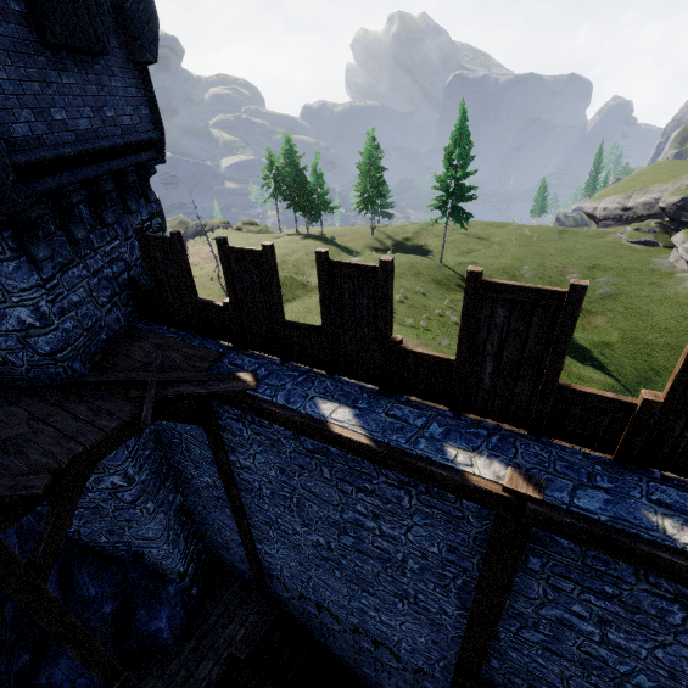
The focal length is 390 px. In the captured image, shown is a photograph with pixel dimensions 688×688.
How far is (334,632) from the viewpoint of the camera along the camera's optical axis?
9.25 metres

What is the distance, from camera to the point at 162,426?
8.44m

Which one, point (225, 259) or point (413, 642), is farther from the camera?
point (413, 642)

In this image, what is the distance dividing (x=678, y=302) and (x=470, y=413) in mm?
43411

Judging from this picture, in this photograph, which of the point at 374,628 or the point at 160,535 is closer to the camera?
the point at 374,628

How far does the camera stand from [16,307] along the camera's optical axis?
558 centimetres

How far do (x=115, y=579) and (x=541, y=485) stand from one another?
982cm

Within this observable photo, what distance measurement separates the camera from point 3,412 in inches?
226

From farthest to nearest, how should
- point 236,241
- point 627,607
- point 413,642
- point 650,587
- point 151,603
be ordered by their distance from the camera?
point 236,241, point 151,603, point 413,642, point 627,607, point 650,587

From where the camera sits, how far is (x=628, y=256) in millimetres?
45707

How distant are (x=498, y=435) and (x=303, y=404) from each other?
8.82 ft

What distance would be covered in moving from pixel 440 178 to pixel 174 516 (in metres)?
40.1

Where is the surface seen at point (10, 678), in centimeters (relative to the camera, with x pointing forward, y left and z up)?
(638, 585, -588)

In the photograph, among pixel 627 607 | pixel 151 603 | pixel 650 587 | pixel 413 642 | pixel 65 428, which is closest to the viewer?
pixel 650 587

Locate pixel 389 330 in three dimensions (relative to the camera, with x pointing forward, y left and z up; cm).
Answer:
(532, -60, 17)

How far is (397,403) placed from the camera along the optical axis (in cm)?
564

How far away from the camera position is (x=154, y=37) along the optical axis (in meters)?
8.00

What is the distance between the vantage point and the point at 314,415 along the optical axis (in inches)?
216

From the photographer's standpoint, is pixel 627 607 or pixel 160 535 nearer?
pixel 627 607

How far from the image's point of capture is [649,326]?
35856 millimetres

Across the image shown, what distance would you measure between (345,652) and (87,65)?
44.1ft

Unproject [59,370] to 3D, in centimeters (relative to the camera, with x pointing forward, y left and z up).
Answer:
(618, 464, -45)

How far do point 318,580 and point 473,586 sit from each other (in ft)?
13.0
